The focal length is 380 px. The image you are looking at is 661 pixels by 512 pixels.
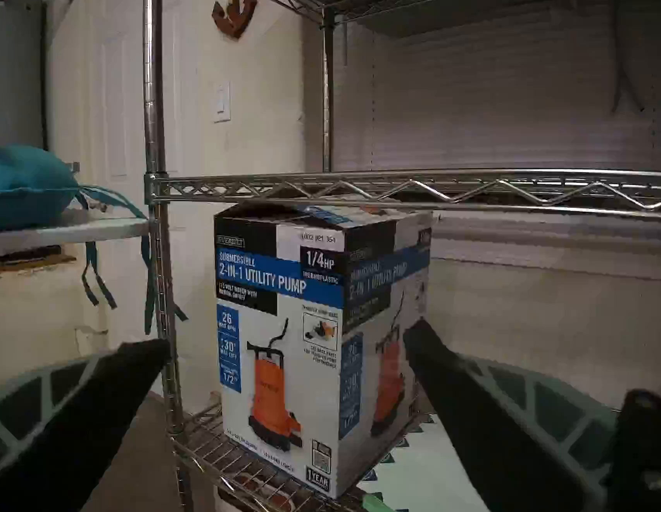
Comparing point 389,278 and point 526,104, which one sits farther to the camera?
point 526,104

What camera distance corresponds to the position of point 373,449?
0.50 meters

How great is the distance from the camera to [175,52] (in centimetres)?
115.7

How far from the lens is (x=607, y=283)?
656 millimetres

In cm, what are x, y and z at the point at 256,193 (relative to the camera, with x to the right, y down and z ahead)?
(-7.3, -6.3, 37.1)

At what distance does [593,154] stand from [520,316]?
1.106 ft

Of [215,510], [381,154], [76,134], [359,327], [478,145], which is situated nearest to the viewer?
[359,327]

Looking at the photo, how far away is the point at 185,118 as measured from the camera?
1.17 meters

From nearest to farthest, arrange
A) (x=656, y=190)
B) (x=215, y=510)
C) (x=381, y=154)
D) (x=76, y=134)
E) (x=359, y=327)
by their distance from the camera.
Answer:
(x=656, y=190) < (x=359, y=327) < (x=381, y=154) < (x=215, y=510) < (x=76, y=134)

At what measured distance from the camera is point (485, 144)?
0.80 meters

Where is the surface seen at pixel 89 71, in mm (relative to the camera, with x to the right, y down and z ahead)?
(-1094, -856, 1510)

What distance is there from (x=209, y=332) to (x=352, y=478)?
942 mm

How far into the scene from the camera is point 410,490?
0.41 metres

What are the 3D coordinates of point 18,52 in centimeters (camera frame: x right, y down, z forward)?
(-154.8, -102.5, 150.4)

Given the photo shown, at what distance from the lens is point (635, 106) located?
0.62 metres

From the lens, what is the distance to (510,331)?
75.7 cm

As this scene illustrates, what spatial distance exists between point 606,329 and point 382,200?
62.3cm

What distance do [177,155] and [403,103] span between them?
2.522ft

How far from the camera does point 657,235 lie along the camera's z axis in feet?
1.98

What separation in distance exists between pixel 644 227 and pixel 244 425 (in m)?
0.72

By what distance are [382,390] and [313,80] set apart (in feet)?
2.41

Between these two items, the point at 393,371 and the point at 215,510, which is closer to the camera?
the point at 393,371
